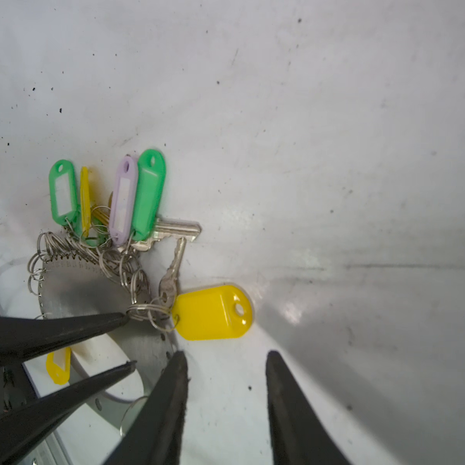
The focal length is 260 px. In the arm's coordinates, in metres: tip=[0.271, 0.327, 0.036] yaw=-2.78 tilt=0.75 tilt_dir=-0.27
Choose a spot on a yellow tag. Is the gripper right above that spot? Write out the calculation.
Yellow tag: pixel (212, 311)
Where the gripper would land: (254, 340)
Offset right in the picture ≈ -0.020 m
Offset up in the picture ≈ 0.009 m
Picture right, in the arm's axes = (cos(yaw), sin(yaw)) = (cos(-2.78), sin(-2.78)) = (-0.935, -0.354)
Picture up, in the arm's axes = (-sin(yaw), cos(yaw)) = (0.354, -0.935)
Move = offset right × picture right + offset up × picture up = -0.020 × (-0.935, -0.354) + 0.009 × (0.354, -0.935) = (0.022, -0.001) m
Goal = tip + move = (0.271, 0.327) + (0.022, -0.001) = (0.293, 0.326) m
Distance to move = √(0.022² + (-0.001)²) = 0.022 m
Lined up (within 0.02 m)? 0.022 ≥ 0.02, so no
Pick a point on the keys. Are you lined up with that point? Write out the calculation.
Keys: pixel (175, 231)
Where the gripper would land: (254, 340)
Offset right in the picture ≈ -0.045 m
Offset up in the picture ≈ 0.043 m
Picture right, in the arm's axes = (cos(yaw), sin(yaw)) = (cos(-2.78), sin(-2.78)) = (-0.935, -0.354)
Picture up, in the arm's axes = (-sin(yaw), cos(yaw)) = (0.354, -0.935)
Move = offset right × picture right + offset up × picture up = -0.045 × (-0.935, -0.354) + 0.043 × (0.354, -0.935) = (0.057, -0.024) m
Goal = tip + move = (0.271, 0.327) + (0.057, -0.024) = (0.328, 0.303) m
Distance to move = √(0.057² + (-0.024)²) = 0.062 m
Lined up (within 0.02 m)? 0.062 ≥ 0.02, so no
